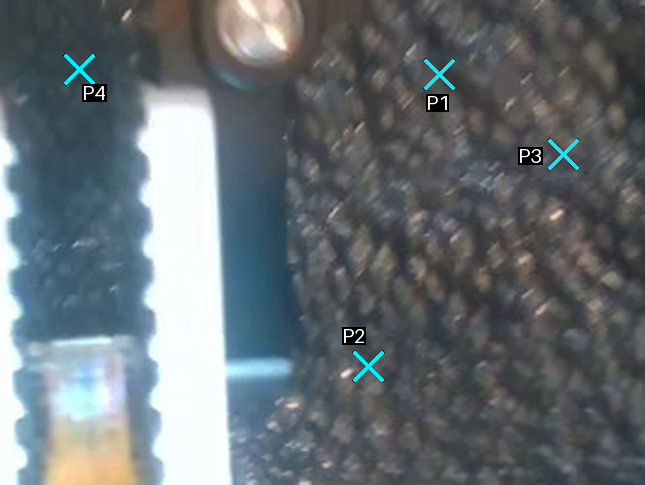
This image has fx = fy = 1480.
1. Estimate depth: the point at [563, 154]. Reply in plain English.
Looking through the camera, the point at [563, 154] is about 48.2 cm away.
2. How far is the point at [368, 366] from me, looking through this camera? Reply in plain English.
The camera is separated from the point at [368, 366] by 46.0 cm.
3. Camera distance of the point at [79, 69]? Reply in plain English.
Along the camera's viewing axis, the point at [79, 69] is 46.0 cm out.
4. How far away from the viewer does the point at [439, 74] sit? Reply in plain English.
The range from the camera to the point at [439, 74] is 48.0 cm.
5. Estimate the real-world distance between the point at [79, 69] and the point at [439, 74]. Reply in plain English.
The Euclidean distance from the point at [79, 69] to the point at [439, 74] measures 11.5 cm.
